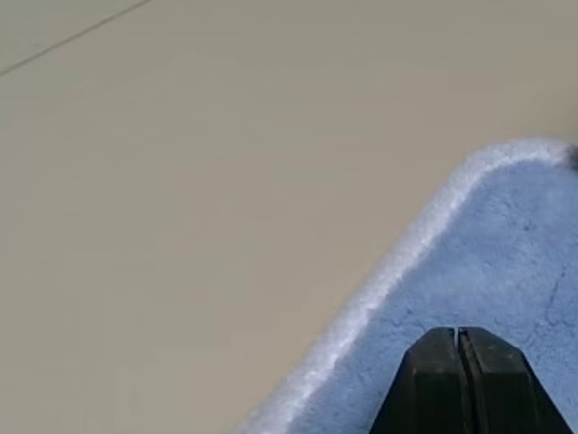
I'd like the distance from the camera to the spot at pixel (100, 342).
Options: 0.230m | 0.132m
0.230m
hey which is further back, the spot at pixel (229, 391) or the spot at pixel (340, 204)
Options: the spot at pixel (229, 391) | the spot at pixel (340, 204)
the spot at pixel (340, 204)
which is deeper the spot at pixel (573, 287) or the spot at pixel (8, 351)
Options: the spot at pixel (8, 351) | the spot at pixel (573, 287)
the spot at pixel (8, 351)
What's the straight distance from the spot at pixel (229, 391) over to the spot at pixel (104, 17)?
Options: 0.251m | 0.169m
0.251m
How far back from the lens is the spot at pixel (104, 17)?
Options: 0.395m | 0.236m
0.395m
